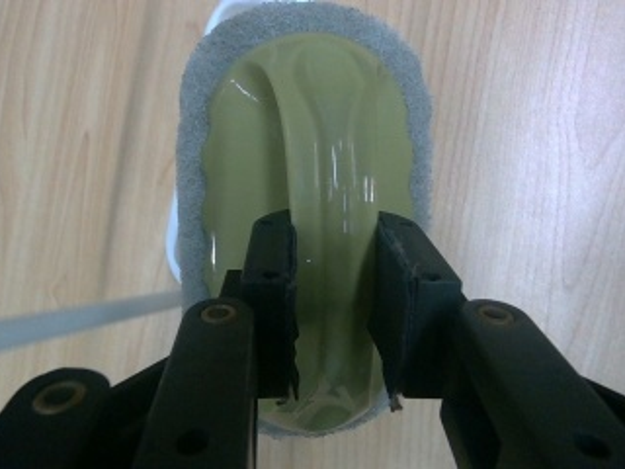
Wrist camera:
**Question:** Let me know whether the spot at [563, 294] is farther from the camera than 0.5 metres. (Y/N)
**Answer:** N

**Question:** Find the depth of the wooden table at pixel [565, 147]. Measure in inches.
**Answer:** ~8.3 inches

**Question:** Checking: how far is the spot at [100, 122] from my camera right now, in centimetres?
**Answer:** ~25.8 centimetres

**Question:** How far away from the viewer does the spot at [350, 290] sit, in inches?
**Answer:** ~3.9 inches

